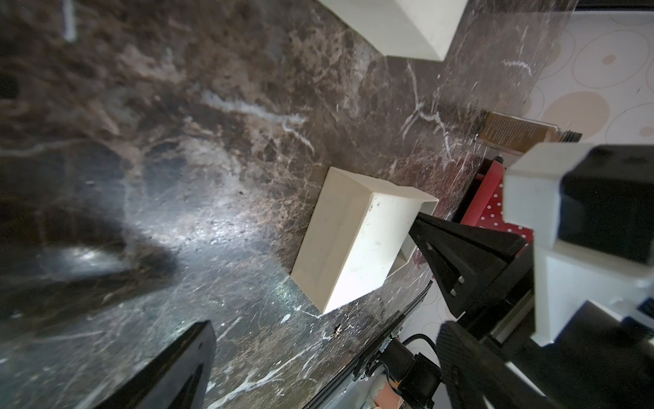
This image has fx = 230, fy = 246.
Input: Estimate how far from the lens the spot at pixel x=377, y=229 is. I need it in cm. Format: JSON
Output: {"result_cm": 14.2}
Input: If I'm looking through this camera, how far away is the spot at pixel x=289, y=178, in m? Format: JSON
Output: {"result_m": 0.122}
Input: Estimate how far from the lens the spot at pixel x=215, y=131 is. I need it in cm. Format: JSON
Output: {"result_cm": 8.6}
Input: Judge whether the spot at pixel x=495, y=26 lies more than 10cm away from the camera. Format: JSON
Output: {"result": true}
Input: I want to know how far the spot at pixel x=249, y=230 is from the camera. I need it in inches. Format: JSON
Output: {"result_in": 4.6}
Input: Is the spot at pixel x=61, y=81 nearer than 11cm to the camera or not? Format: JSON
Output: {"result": true}
